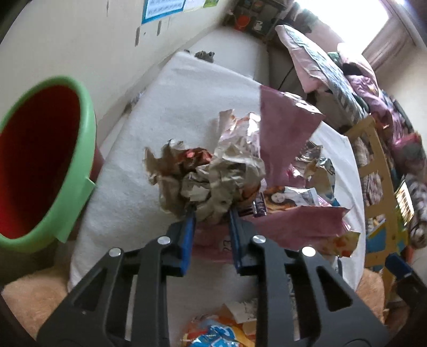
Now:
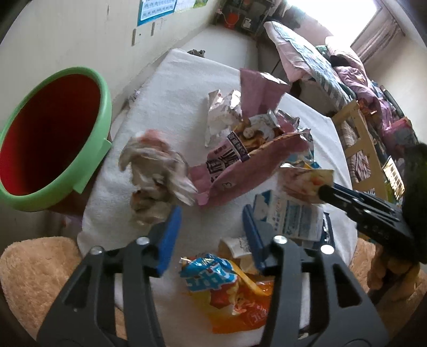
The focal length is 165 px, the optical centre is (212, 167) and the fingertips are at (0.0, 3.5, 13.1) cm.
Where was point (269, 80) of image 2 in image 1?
[302, 109]
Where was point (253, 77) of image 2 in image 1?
[280, 103]
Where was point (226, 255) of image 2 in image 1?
[229, 320]
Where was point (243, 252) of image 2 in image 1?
[248, 318]
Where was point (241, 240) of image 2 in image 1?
[247, 304]
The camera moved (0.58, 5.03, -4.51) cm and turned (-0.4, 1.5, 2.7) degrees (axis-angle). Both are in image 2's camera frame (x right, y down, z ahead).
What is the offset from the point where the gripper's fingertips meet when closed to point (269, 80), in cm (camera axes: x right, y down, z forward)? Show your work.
In image 1: (302, 109)
Lens distortion: significant, but it mostly cancels in the depth
Without the rotation = (302, 109) rotated by (0.4, -1.5, -2.7) degrees = (294, 104)
Disparity in x = 294 - 269 = 25 px
Pixels from centre = 294 - 212 = 82 px
Depth = (focal length · move right - pixels from centre · move ahead) / disparity = (165 · 0.58 - 82 · (-4.51)) / 25 = (95.7 - (-369.82)) / 25 = 465.52 / 25 = 18.6 cm
Right of the camera ≈ 7.6 cm
Down from the camera ≈ -11.5 cm
Offset = (right, down, depth) - fingertips = (7.6, -11.5, 18.6) - (0.0, 3.5, 13.1) = (7.6, -15.0, 5.5) cm
Between the fingers? no
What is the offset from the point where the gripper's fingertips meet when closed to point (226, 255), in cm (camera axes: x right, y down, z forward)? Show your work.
In image 1: (229, 320)
Lens distortion: too large to triangulate
Estimated depth ≈ 15.8 cm
Right of the camera ≈ 1.5 cm
Down from the camera ≈ 9.4 cm
Offset = (right, down, depth) - fingertips = (1.5, 9.4, 15.8) - (0.0, 3.5, 13.1) = (1.5, 5.9, 2.7) cm
Between the fingers? no
